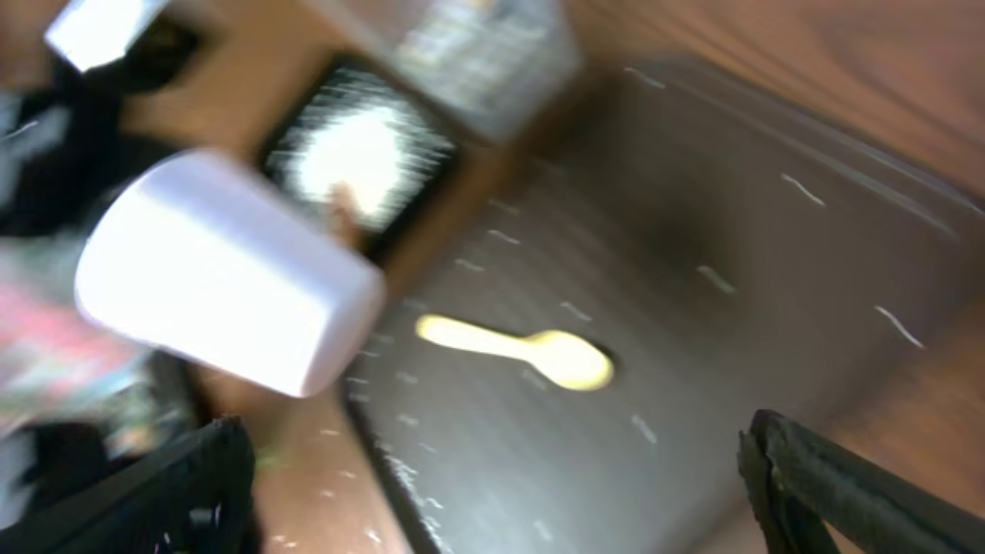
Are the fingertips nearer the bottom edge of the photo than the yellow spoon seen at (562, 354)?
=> Yes.
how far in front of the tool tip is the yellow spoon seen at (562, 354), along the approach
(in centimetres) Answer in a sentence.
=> Projected onto the approach axis, the distance from the fingertips to the yellow spoon seen at (562, 354) comes to 23.3 cm.
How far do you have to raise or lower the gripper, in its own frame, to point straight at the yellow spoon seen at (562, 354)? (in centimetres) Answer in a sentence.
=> The gripper's vertical error to the yellow spoon seen at (562, 354), expressed in its own frame, is 13.1 cm down.
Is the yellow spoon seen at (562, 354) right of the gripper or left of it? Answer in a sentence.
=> The side of the gripper that the yellow spoon seen at (562, 354) is on is the right.
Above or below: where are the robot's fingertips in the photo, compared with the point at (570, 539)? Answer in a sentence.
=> In the photo, the robot's fingertips are above the point at (570, 539).
